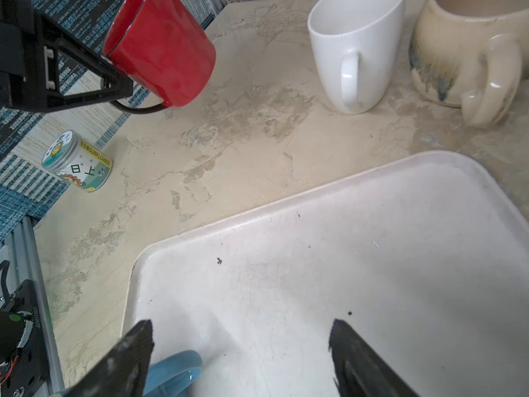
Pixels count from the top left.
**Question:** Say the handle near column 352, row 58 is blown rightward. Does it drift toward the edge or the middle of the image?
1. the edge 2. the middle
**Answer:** 1. the edge

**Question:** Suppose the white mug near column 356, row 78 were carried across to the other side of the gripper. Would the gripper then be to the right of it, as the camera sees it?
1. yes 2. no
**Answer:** 1. yes

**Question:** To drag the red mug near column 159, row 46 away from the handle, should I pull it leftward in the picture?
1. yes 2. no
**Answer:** 1. yes

